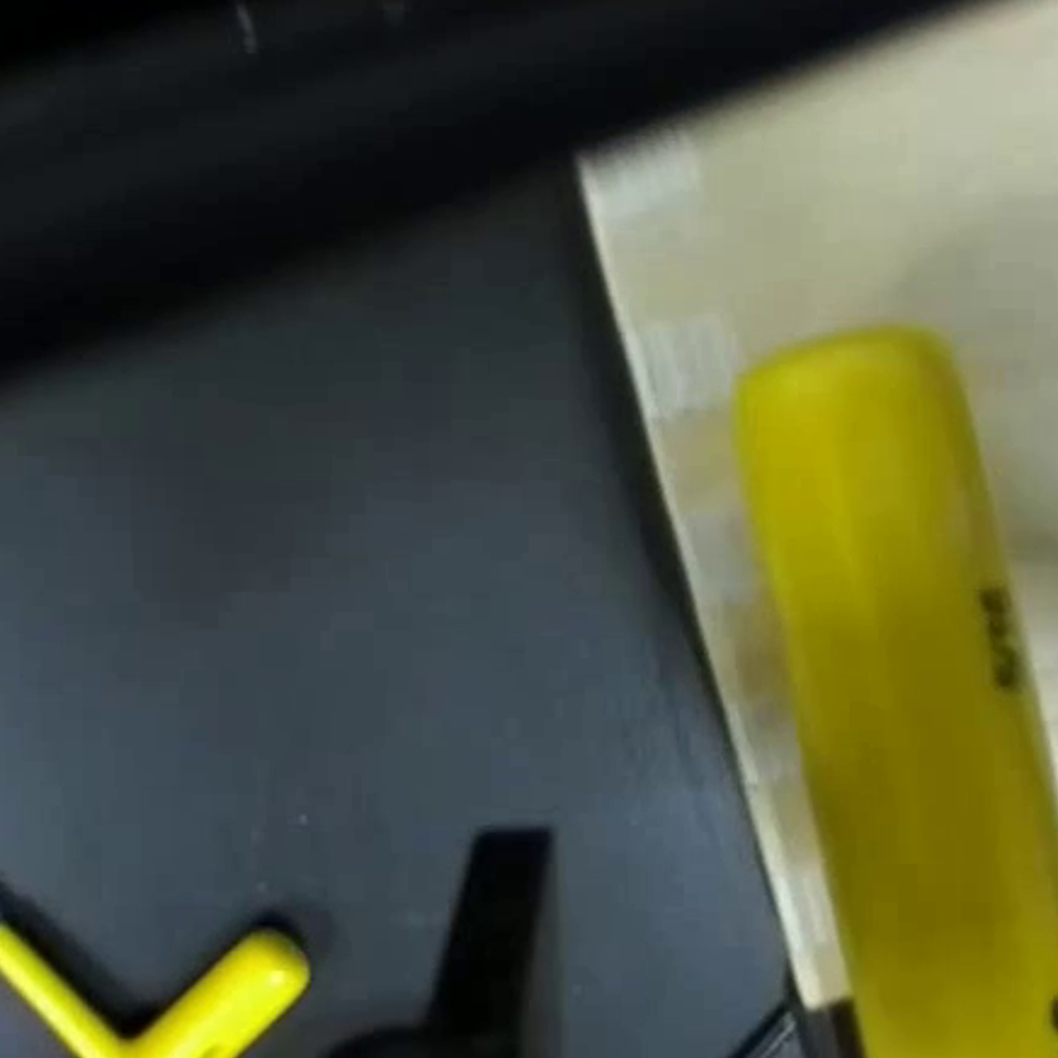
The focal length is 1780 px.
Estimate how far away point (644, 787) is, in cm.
32.2
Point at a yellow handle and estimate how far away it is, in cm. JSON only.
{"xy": [969, 935], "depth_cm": 13.3}
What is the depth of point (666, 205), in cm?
15.4
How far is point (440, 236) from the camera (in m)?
0.29
